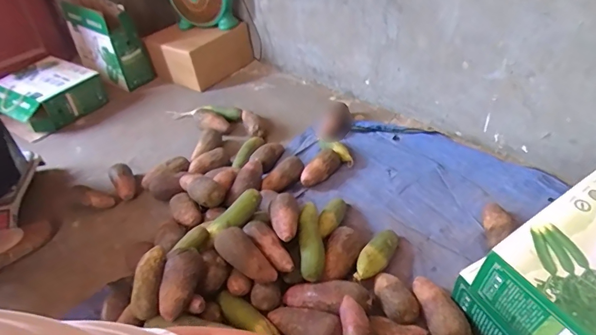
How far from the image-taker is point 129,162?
1.50 metres

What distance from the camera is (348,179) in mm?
1270

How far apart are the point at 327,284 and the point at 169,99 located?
3.640ft

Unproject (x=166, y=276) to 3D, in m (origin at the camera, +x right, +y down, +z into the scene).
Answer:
(-0.260, 0.214, 0.821)

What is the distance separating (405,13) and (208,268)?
3.103ft

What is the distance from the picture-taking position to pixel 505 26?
109.9 centimetres

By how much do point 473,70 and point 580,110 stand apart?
298 millimetres

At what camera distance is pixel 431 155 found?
131.1 cm

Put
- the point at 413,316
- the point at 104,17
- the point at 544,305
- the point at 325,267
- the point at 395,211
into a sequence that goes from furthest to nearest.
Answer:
the point at 104,17
the point at 395,211
the point at 325,267
the point at 413,316
the point at 544,305

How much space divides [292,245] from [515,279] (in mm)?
471

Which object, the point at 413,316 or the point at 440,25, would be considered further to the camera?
the point at 440,25

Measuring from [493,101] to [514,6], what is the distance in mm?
274

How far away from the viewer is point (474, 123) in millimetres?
1313

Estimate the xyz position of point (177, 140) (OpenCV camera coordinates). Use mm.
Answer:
(-456, -102, 1571)

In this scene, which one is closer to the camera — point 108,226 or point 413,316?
point 413,316

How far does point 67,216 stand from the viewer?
47.50 inches

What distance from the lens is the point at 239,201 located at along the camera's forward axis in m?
1.00

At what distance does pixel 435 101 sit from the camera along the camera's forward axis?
137.5 centimetres

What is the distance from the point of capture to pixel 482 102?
4.120 feet

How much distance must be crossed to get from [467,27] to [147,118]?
1177 millimetres

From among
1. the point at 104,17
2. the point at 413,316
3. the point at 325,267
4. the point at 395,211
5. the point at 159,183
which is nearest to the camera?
the point at 413,316

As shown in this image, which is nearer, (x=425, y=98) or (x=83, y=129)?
(x=425, y=98)

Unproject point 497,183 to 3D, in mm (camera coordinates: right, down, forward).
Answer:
(567, 44, 1182)
